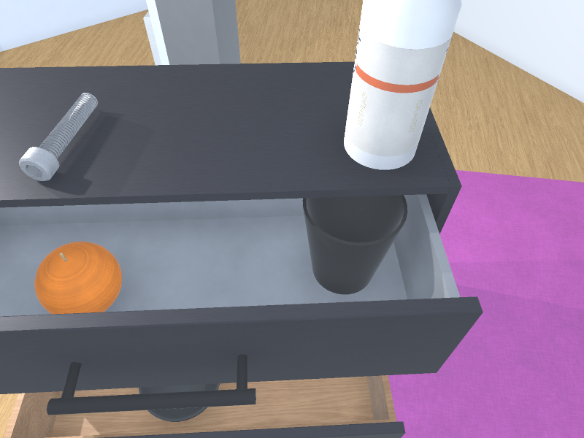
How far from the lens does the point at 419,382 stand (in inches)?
25.59

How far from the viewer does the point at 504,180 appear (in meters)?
0.915

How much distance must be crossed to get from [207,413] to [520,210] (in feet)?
2.256

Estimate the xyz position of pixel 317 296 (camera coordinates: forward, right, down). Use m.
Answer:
(0.431, 0.025, 0.076)

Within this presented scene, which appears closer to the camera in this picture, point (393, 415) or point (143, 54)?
point (393, 415)

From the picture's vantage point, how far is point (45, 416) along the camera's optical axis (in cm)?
57.5

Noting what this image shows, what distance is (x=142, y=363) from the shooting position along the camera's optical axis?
1.093 ft

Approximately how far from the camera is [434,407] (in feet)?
2.061

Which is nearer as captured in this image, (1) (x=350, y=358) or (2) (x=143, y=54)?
(1) (x=350, y=358)

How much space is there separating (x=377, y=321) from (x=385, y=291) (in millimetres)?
142

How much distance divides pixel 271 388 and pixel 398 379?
19.0 cm

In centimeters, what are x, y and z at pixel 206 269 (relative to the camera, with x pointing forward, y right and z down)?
(44.9, -8.8, 5.2)

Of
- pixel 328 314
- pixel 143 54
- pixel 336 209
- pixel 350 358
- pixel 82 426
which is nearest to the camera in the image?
pixel 328 314

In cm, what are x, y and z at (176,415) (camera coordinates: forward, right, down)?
(59.2, -15.7, 26.6)

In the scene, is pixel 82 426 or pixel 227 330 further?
pixel 82 426

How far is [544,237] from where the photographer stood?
2.698 ft

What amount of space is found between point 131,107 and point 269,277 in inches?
8.32

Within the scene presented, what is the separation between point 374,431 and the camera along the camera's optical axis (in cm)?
48.8

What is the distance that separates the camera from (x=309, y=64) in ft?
1.508

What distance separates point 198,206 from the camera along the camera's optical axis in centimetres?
47.4

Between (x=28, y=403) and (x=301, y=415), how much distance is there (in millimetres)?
348

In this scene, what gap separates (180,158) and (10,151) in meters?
0.145

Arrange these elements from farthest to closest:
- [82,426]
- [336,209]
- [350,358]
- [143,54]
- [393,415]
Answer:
[143,54] > [82,426] > [393,415] > [336,209] > [350,358]
